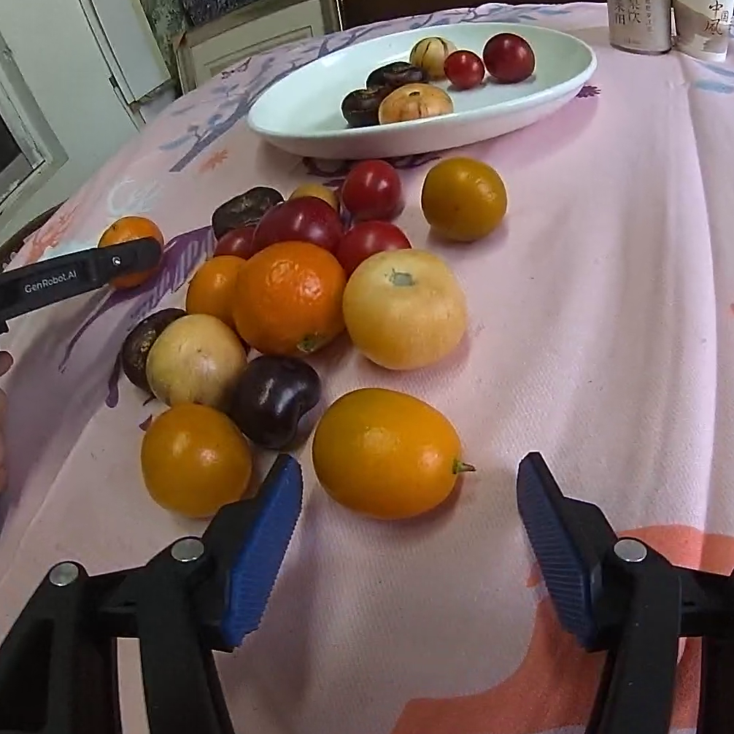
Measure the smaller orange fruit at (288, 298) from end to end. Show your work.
Actual size ~ 4.1 cm
Edge pixels: (285, 355), (292, 240)
Apparent size = sqrt((292 - 285)**2 + (355 - 240)**2) = 115 px
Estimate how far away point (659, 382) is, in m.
0.128
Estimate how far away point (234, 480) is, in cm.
12.7
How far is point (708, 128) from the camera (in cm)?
21.2
